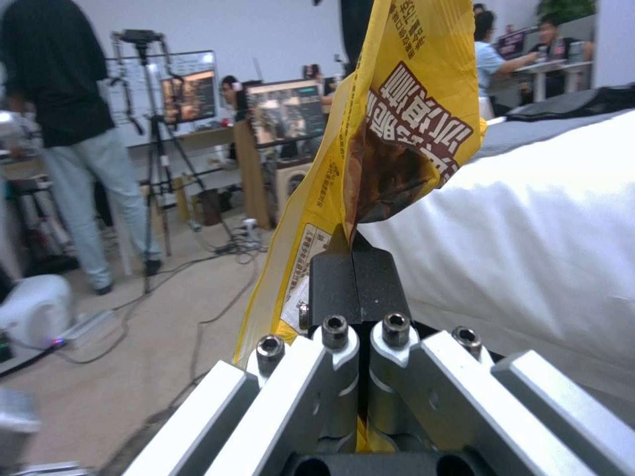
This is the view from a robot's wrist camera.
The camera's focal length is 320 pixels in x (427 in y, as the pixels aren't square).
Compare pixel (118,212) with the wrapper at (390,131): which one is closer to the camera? the wrapper at (390,131)
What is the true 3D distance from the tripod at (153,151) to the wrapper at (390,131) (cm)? around 232.6 centimetres
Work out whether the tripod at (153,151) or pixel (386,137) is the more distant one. the tripod at (153,151)
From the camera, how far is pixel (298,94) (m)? around 2.369 metres
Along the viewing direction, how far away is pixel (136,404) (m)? around 1.111 metres
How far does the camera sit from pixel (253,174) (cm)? around 242.2 centimetres
